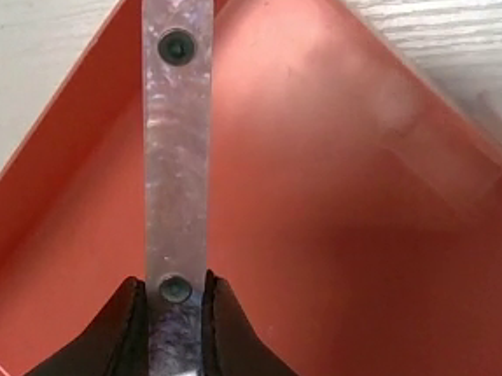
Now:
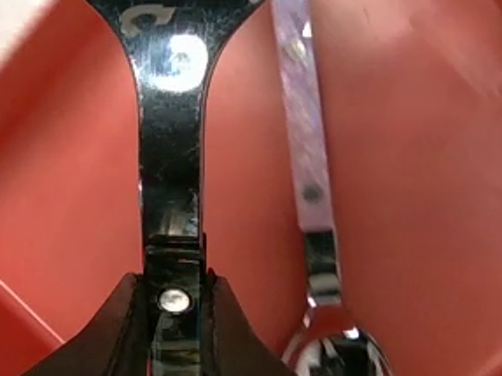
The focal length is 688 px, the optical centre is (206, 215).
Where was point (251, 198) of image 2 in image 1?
hidden
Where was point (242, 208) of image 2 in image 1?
hidden
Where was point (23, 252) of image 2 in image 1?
[35, 353]
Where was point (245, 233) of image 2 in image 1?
hidden
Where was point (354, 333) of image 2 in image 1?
out of view
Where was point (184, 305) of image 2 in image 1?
moved
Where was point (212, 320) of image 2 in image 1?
on the gripper
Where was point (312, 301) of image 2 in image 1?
out of view
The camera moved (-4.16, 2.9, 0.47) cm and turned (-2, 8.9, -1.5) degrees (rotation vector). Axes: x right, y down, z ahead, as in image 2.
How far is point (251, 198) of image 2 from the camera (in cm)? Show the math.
Same point in image 1: hidden, so can't triangulate
Estimated depth ~ 23.1 cm
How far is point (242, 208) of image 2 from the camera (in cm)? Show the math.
Same point in image 1: hidden, so can't triangulate
Estimated depth ~ 23.2 cm
